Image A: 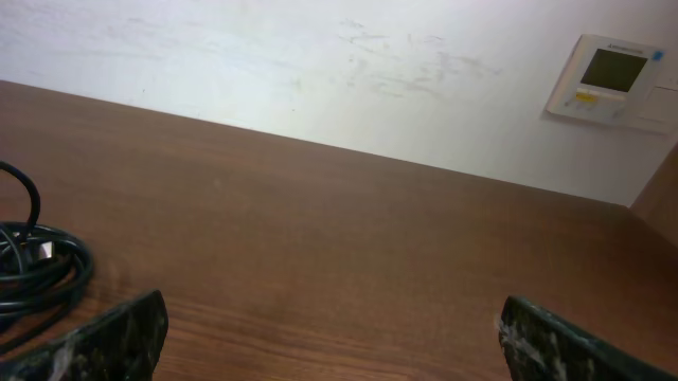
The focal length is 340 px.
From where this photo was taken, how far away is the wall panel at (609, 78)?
I'd estimate 54.8 centimeters.

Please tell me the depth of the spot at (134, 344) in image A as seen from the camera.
Looks like 8.0 centimeters.

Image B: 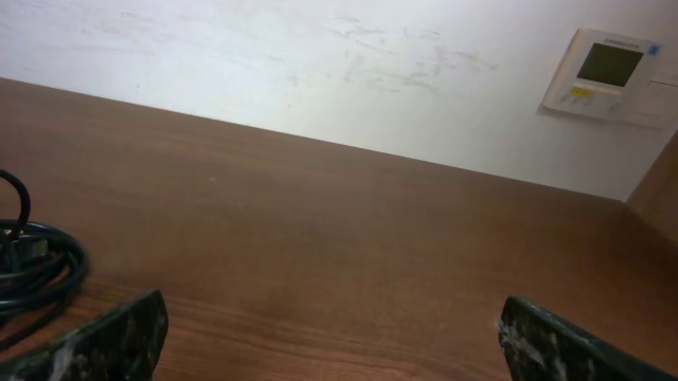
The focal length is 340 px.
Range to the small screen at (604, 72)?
Roughly 54.8 centimeters from the viewpoint.

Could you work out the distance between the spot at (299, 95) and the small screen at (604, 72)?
Best guess: 49.9 centimeters.

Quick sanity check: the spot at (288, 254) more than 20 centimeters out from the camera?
yes

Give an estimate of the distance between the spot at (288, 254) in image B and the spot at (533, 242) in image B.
Close to 34.3 centimeters.

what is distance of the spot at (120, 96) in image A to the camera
Depth: 61.3 centimeters.

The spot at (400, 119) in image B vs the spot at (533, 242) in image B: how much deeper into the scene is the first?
Roughly 13.6 centimeters.

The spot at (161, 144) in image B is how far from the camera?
It's about 50.9 centimeters away.

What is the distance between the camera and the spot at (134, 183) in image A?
Roughly 42.1 centimeters.

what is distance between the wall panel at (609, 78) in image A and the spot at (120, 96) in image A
Estimated: 83.2 centimeters.

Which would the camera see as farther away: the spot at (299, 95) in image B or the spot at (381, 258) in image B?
The spot at (299, 95) in image B is the more distant one.

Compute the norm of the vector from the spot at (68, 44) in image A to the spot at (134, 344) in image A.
Around 69.6 centimeters.

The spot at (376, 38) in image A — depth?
Around 54.6 centimeters.

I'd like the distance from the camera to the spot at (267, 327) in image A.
28.3 centimeters, roughly.

